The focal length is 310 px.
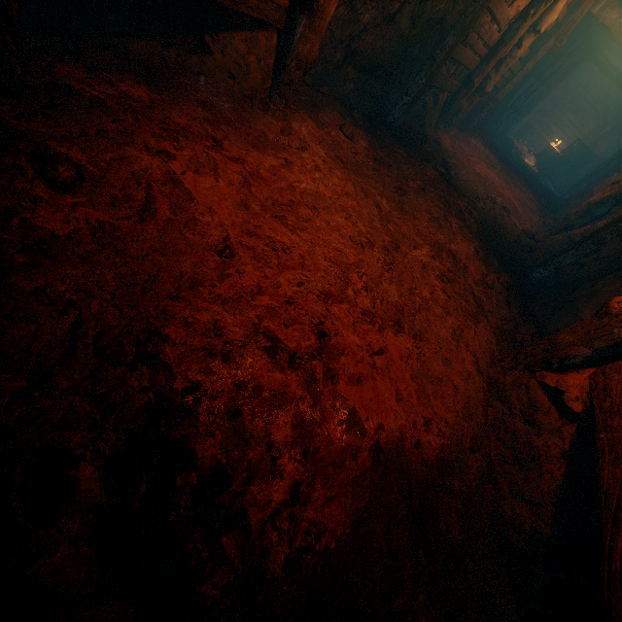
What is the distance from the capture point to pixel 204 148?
276cm

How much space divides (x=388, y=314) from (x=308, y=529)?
198 cm

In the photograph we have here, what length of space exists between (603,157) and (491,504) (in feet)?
78.1

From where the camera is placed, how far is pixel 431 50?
21.3 feet

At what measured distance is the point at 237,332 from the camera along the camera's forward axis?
6.52ft

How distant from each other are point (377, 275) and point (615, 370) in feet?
6.87

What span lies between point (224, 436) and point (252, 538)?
18.8 inches

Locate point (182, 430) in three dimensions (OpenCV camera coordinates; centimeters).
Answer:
(-65, 60, 156)

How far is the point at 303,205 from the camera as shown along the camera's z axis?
3330mm

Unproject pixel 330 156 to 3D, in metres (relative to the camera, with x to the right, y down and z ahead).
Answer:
(0.26, -2.02, 4.07)

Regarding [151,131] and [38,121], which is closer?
[38,121]

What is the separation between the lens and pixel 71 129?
6.80 ft

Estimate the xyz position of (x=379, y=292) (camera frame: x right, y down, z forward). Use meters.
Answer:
(0.68, -0.19, 3.11)

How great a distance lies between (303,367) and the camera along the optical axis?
6.72ft

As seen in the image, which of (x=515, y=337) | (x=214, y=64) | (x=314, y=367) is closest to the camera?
(x=314, y=367)

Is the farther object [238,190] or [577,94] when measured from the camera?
[577,94]

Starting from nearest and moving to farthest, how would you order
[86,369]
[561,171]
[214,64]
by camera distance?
1. [86,369]
2. [214,64]
3. [561,171]

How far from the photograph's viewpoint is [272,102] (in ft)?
12.1

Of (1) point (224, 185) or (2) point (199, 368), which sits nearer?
(2) point (199, 368)

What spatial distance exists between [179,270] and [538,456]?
3.18 m

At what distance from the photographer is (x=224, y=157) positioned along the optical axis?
9.44 feet

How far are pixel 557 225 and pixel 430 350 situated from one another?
7929mm

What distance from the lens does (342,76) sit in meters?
5.19
